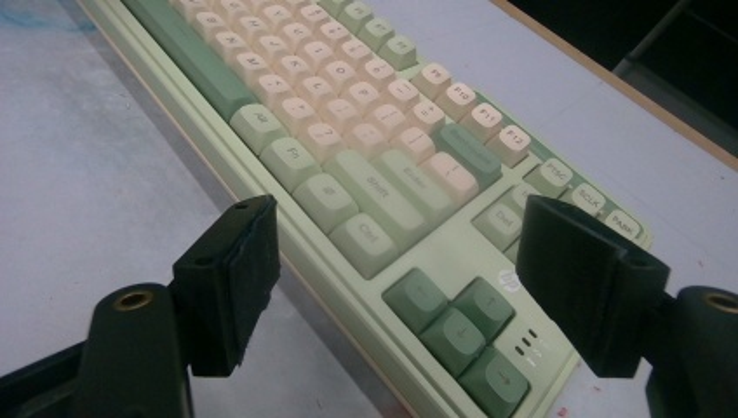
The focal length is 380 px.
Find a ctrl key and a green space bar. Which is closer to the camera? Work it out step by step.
Ctrl key: at (364, 244), depth ≈ 14.0 cm
Green space bar: at (195, 58), depth ≈ 17.6 cm
Compare the depths: 14.0 < 17.6
Answer: ctrl key
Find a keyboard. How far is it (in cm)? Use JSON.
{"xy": [335, 124], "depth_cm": 17.7}
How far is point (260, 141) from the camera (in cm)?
15.9
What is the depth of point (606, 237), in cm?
7.6
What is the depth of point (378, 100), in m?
0.192
